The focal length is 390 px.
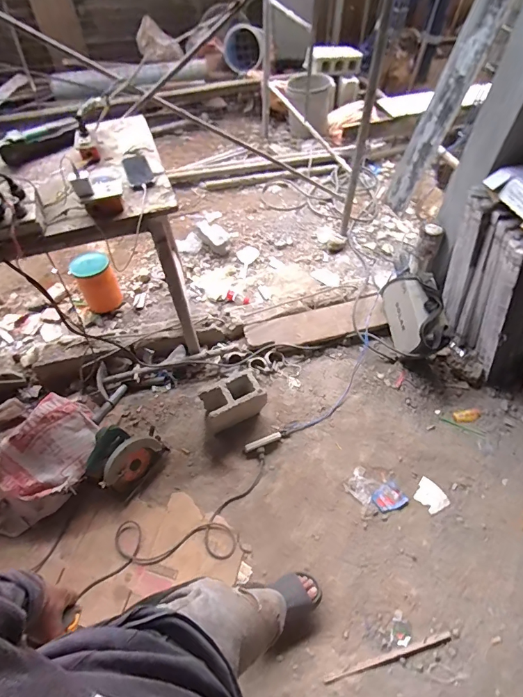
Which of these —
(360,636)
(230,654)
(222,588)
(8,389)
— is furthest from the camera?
(8,389)

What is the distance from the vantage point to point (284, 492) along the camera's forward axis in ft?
4.764

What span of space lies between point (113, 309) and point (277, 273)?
85.5 centimetres

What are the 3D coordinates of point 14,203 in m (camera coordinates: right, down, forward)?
(-0.676, -0.397, 1.080)

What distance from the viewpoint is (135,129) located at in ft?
4.792

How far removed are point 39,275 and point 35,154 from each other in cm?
102.8

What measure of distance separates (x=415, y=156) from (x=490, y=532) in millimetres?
1904

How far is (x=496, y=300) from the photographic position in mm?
1513

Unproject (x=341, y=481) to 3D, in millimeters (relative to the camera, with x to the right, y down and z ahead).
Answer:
(299, 494, 1471)

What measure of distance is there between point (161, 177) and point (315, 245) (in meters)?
1.203

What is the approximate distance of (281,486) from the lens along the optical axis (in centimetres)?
146.4

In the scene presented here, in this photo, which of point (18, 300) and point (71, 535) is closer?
point (71, 535)

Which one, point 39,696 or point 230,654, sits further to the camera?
point 230,654

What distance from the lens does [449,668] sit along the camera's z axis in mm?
1164

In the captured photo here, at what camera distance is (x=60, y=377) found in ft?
5.655

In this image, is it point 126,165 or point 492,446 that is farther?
point 492,446

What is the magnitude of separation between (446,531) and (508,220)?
112.2 cm

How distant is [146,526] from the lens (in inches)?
53.73

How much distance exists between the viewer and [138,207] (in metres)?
1.155

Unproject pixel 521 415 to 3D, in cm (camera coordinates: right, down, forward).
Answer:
(107.4, 27.7, 163.2)

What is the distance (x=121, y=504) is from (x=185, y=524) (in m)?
0.248

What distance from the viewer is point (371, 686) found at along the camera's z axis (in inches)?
44.92

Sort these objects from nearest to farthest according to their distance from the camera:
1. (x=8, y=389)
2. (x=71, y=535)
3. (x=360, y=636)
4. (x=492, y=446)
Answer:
1. (x=360, y=636)
2. (x=71, y=535)
3. (x=492, y=446)
4. (x=8, y=389)
